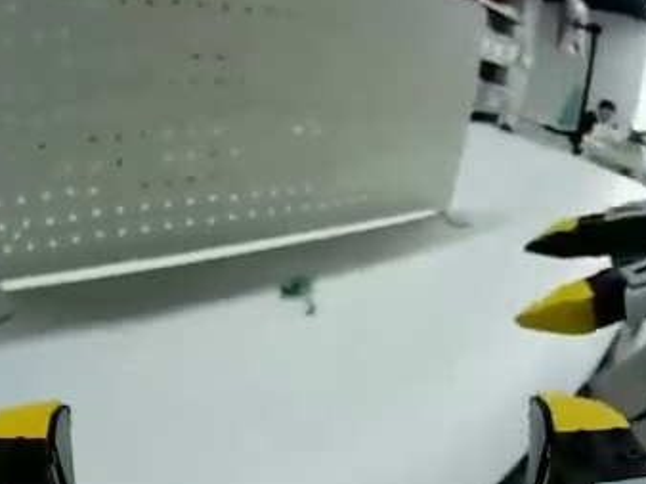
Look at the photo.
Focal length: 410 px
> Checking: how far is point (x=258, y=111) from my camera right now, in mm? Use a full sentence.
The camera sees point (x=258, y=111) at a depth of 420 mm.
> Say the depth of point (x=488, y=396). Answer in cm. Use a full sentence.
Point (x=488, y=396) has a depth from the camera of 32.4 cm.
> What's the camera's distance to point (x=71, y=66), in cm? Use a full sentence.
The estimated depth of point (x=71, y=66) from the camera is 28.4 cm.
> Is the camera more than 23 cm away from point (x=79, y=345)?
Yes.
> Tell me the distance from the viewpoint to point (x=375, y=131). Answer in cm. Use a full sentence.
Point (x=375, y=131) has a depth from the camera of 53.1 cm.
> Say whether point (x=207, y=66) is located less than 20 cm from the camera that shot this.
No.
